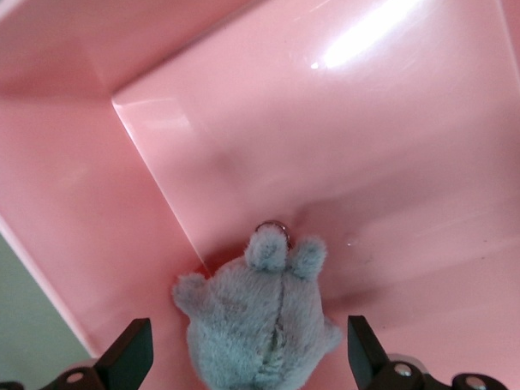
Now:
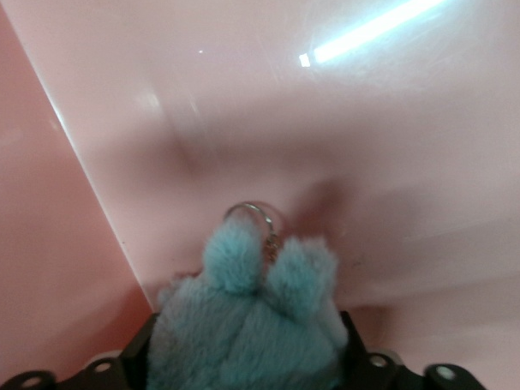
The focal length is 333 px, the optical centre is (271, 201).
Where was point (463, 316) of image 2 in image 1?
[446, 291]
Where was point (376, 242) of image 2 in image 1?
[378, 245]
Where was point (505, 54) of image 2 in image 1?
[443, 121]
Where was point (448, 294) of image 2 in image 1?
[433, 276]
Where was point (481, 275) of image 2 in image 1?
[453, 261]
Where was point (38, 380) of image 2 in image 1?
on the gripper
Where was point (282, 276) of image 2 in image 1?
[316, 274]
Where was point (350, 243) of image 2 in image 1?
[360, 248]
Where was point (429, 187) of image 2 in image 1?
[408, 206]
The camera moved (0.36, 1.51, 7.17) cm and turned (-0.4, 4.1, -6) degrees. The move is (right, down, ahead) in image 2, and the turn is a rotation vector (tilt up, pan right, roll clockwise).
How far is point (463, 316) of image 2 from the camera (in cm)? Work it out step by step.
In image 1: (446, 291)
Lens distortion: small
Corrected for the turn = (446, 291) rotated by (0.4, -4.1, 6) degrees = (407, 302)
Parallax in x = 407 − 463 = -56 px
Pixels from centre = 407 − 271 = 136 px
Depth = (focal length × move right − pixels from centre × move ahead) ÷ parallax = (333 × 0.36 − 136 × 7.17) ÷ (-56) = (119.88 − 975.12) ÷ (-56) = -855.24 ÷ (-56) = 15.3 cm
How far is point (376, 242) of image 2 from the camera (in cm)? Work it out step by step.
In image 1: (378, 245)
Lens distortion: small
Corrected for the turn = (378, 245) rotated by (0.4, -4.1, 6) degrees = (347, 251)
Parallax in x = 347 − 376 = -29 px
Pixels from centre = 347 − 271 = 76 px
Depth = (focal length × move right − pixels from centre × move ahead) ÷ parallax = (333 × 0.36 − 76 × 7.17) ÷ (-29) = (119.88 − 544.92) ÷ (-29) = -425.04 ÷ (-29) = 14.7 cm
